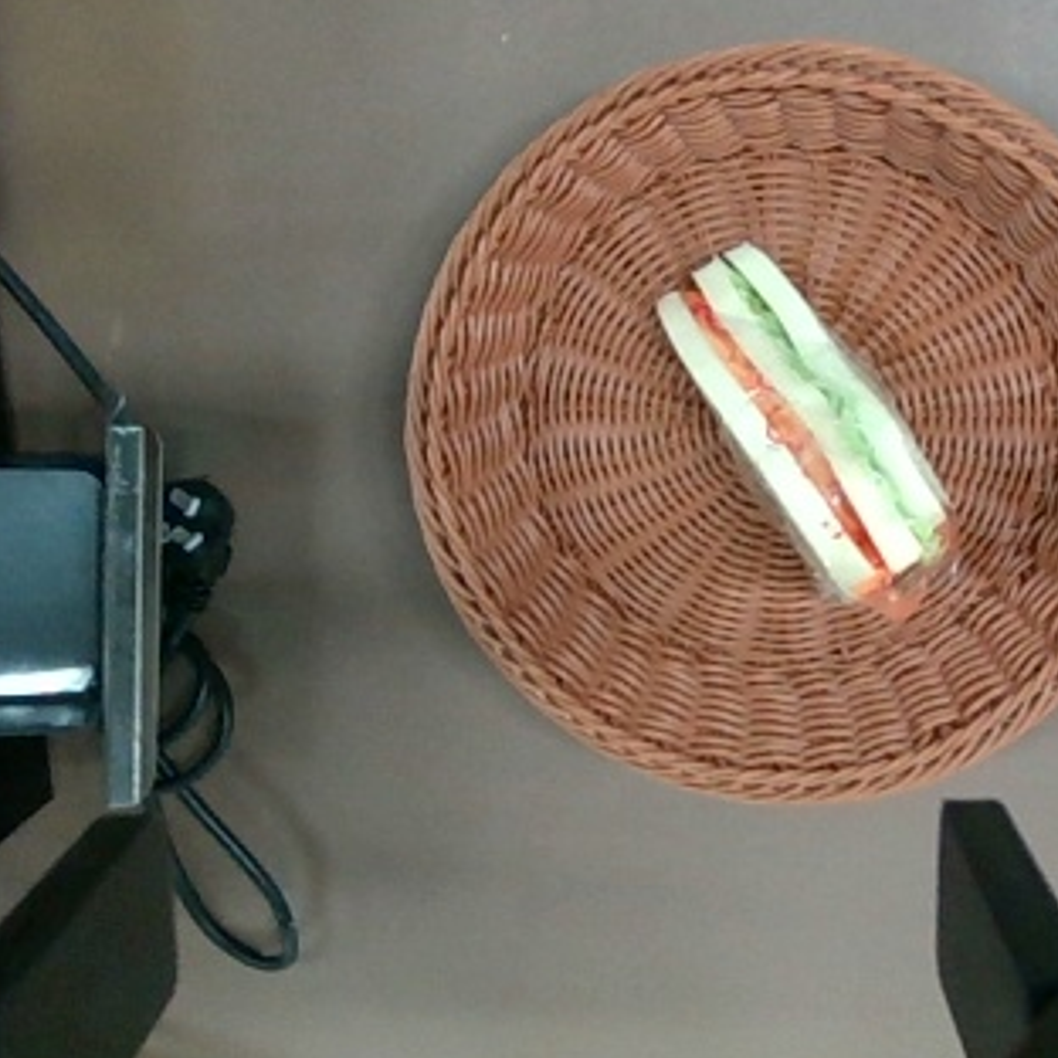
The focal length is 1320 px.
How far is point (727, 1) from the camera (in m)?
0.524
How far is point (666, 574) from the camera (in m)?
0.550
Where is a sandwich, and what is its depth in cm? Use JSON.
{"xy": [822, 439], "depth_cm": 45.1}
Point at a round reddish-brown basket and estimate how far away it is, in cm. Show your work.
Location: (608, 554)
Endpoints: (795, 45), (795, 798)
Apparent size = 798 − 45 = 753 px
Actual size ≈ 28.9 cm
Depth = focal length × actual size / apparent size = 1320 × 28.9 / 753 = 50.7 cm
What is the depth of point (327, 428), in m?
0.562
